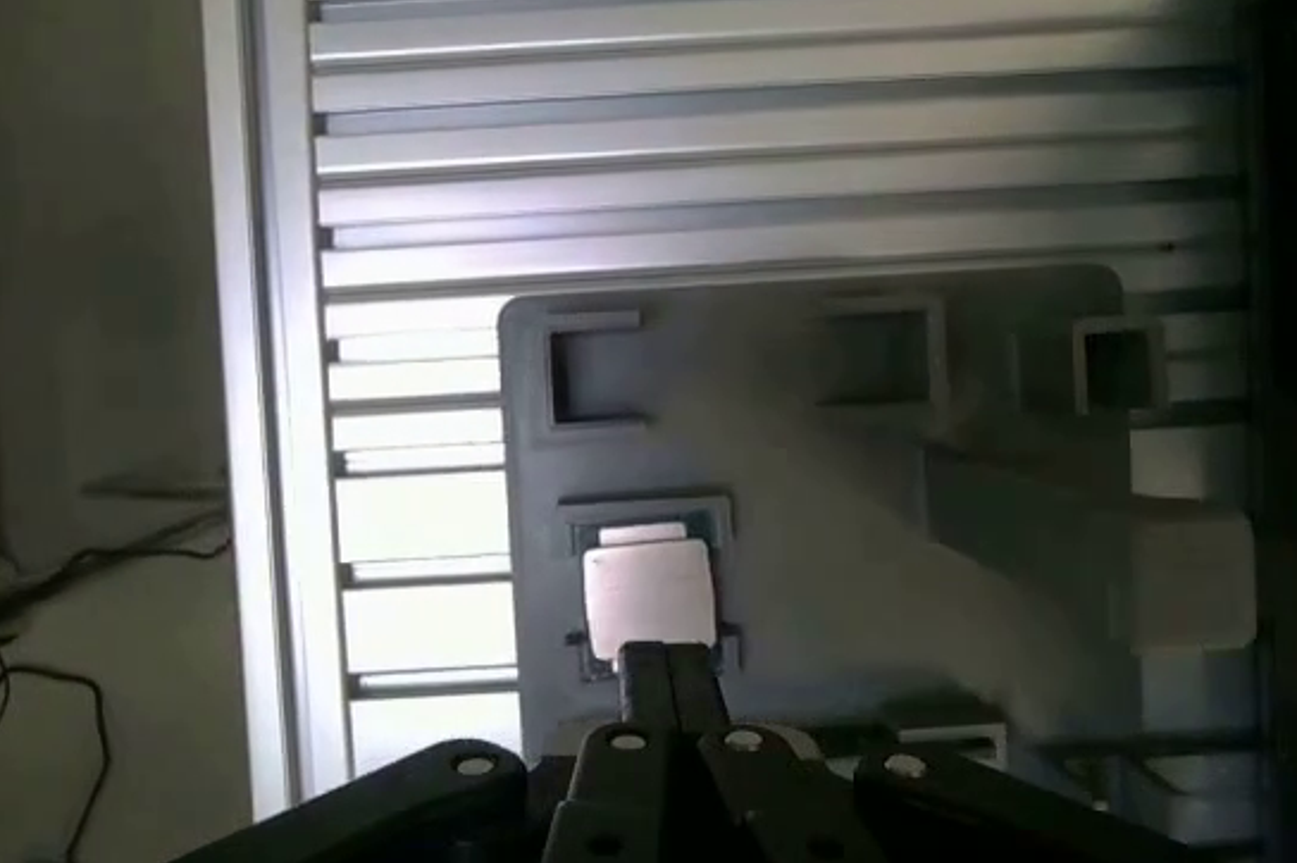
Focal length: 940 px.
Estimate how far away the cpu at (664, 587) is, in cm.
30.9
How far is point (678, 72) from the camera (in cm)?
32.8
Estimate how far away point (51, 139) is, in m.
1.150
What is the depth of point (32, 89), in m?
1.150
